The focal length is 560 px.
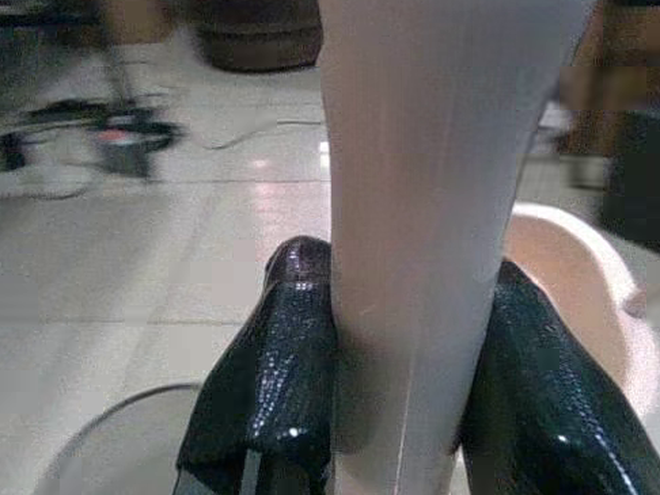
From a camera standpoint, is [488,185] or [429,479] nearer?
[488,185]

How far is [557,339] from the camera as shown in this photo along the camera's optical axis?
64mm

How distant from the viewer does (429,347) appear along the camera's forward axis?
2.58 inches

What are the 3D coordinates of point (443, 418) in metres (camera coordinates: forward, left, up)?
(0.075, -0.015, -0.023)

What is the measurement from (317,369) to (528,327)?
26 millimetres

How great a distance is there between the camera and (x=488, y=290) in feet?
0.210

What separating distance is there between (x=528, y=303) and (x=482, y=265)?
1.3 centimetres

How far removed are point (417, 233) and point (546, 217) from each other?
450 mm

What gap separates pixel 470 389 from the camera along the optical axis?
0.075 metres

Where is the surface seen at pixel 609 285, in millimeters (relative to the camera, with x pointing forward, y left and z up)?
(424, -216, -29)

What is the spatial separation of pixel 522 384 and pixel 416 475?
0.097ft

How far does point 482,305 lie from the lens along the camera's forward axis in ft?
0.212

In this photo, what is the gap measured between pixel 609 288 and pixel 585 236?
0.050 metres

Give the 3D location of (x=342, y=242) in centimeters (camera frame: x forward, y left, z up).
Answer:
(6.4, -0.1, 0.1)

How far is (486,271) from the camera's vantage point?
0.202 ft

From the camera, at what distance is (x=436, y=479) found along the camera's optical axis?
87 millimetres

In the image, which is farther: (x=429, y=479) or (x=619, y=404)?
(x=429, y=479)

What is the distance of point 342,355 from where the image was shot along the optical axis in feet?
0.237

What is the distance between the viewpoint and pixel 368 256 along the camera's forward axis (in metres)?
0.061

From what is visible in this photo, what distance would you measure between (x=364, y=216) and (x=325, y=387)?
1.8 centimetres
